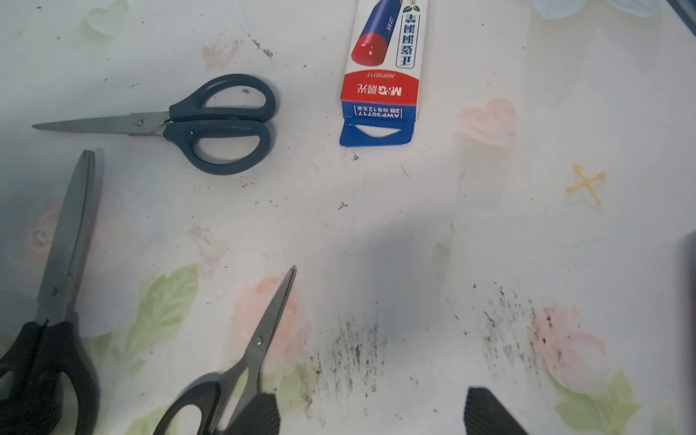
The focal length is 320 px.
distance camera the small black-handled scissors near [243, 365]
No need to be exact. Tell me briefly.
Close to 7 inches.
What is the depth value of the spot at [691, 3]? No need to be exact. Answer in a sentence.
I'd estimate 10 inches.
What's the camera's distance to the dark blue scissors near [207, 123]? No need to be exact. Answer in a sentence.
The dark blue scissors near [207, 123] sit about 8 inches away.
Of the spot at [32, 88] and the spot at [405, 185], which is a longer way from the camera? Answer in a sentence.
The spot at [32, 88] is the more distant one.
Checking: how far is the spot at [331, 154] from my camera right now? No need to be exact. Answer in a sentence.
That's 8 inches.
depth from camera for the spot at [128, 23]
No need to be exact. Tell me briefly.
10 inches from the camera.
